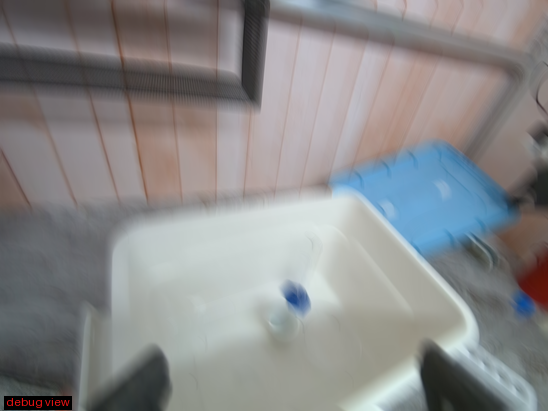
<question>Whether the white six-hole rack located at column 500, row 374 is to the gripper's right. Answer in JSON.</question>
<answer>{"answer": true}</answer>
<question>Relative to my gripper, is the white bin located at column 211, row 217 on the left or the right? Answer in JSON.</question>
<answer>{"answer": "left"}</answer>
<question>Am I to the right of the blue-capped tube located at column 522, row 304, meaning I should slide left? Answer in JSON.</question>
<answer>{"answer": false}</answer>
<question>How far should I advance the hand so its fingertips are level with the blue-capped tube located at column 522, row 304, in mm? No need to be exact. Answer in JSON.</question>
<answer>{"answer_mm": 170}</answer>
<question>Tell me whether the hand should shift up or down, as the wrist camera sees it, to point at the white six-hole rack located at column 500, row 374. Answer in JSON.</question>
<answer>{"answer": "down"}</answer>
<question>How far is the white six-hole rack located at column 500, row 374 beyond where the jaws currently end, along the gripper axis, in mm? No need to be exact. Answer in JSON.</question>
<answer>{"answer_mm": 173}</answer>
